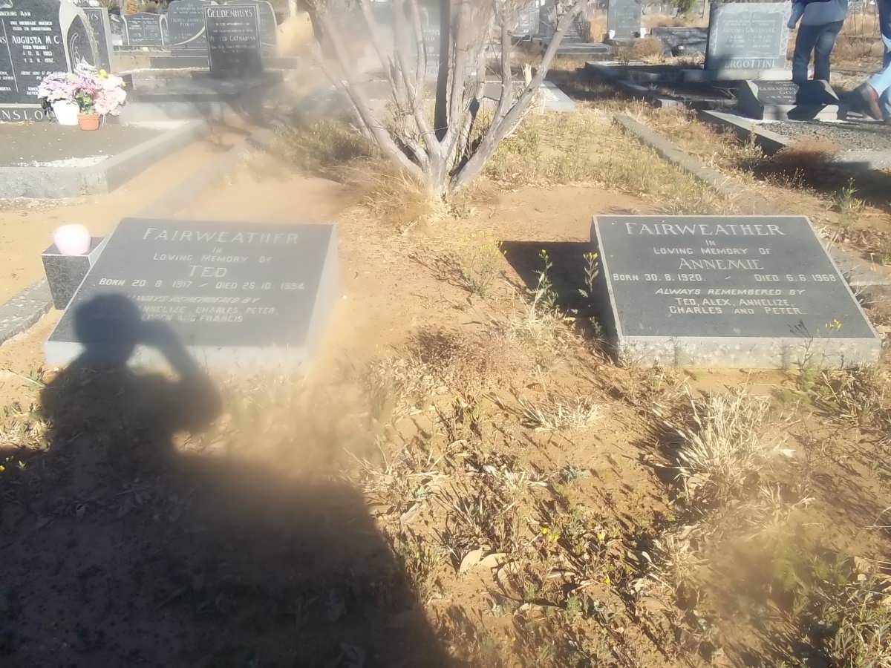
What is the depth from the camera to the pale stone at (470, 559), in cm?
178.4
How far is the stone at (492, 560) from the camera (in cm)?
176.6
